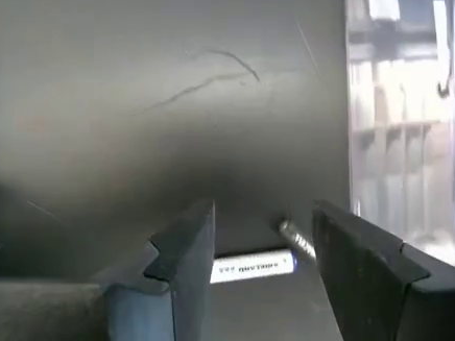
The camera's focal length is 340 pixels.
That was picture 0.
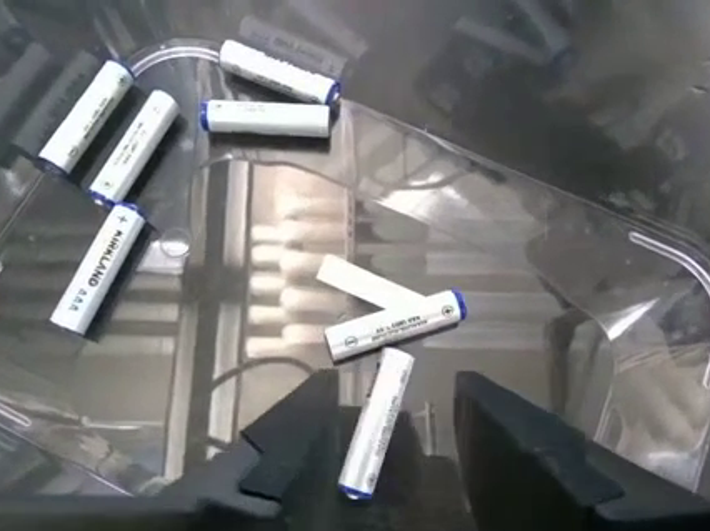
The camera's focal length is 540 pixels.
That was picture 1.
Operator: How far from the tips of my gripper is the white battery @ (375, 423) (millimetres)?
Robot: approx 55 mm
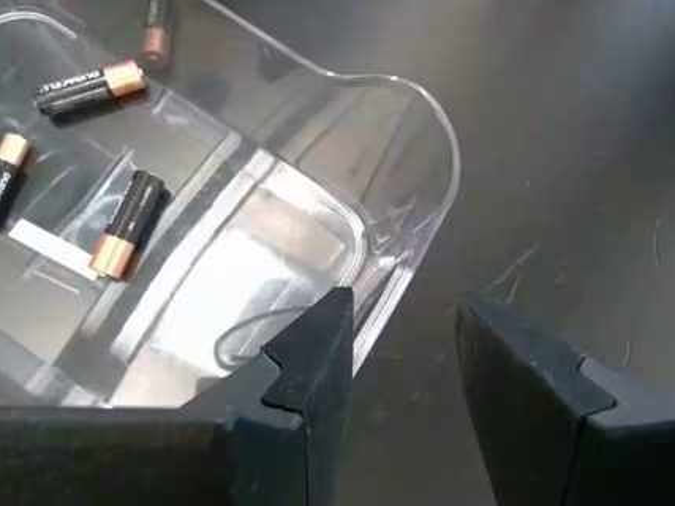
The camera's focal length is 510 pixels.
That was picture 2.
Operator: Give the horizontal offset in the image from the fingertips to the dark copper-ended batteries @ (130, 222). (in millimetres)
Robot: From here, 111 mm to the left.
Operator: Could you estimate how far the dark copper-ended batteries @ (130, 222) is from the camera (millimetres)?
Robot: Around 227 mm.
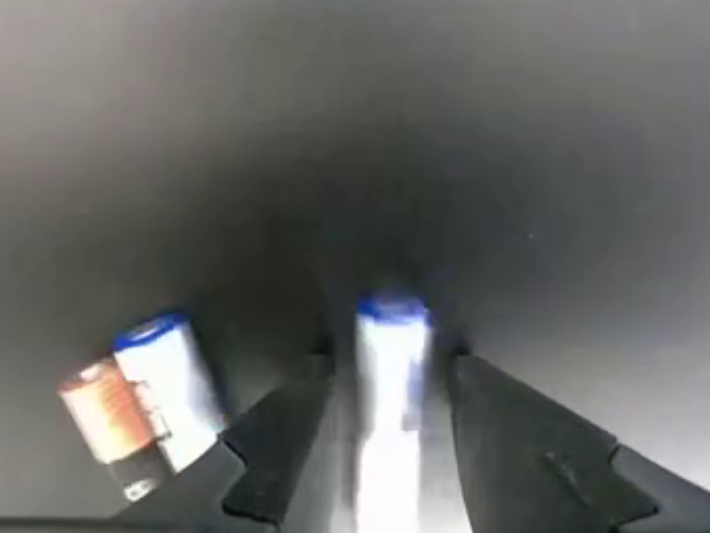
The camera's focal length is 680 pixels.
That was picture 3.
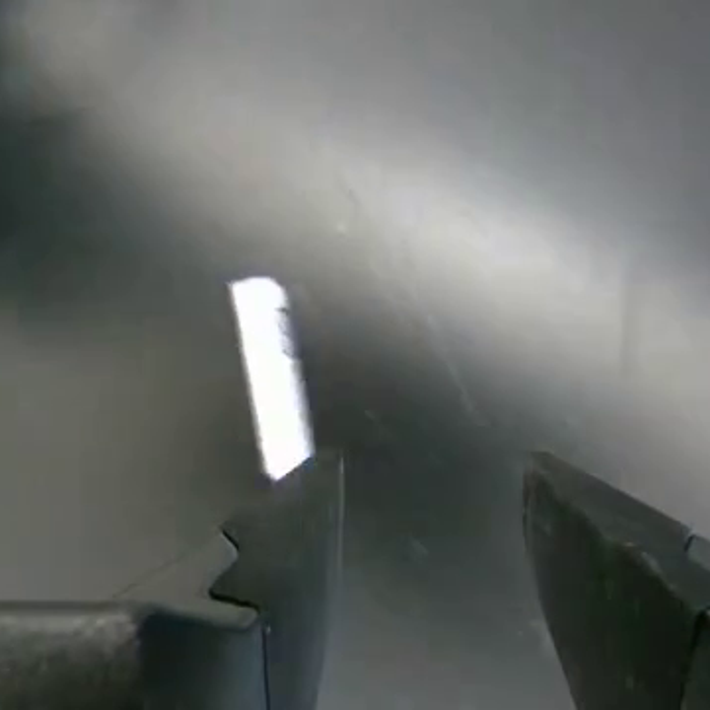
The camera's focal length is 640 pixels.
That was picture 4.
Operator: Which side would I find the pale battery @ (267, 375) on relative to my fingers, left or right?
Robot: Left, I think.
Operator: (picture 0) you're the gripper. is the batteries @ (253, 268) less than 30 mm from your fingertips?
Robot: no
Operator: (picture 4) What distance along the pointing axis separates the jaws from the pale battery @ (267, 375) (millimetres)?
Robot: Around 44 mm to go.
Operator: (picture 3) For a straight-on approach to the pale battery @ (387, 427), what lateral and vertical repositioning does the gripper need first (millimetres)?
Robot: 1 mm to the left and 6 mm down, then it's aligned.
